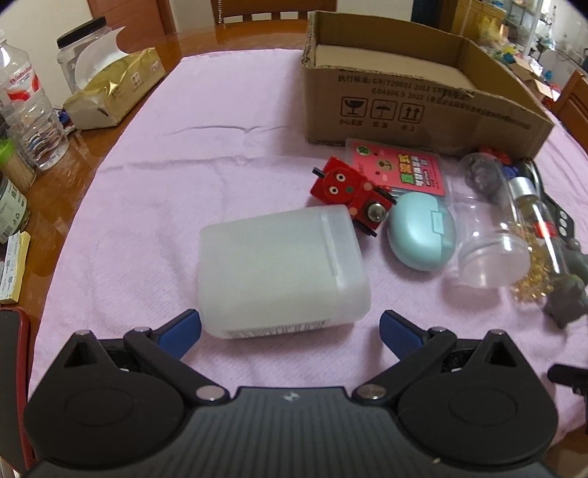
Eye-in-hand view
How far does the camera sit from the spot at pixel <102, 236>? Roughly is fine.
Approx. 192 mm.
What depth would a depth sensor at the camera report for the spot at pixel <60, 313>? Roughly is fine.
Approx. 159 mm.
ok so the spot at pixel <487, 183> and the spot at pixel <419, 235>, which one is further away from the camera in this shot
The spot at pixel <487, 183>.
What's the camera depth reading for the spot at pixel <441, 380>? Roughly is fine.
Approx. 59 mm.
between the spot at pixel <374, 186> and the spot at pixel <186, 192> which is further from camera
The spot at pixel <186, 192>.
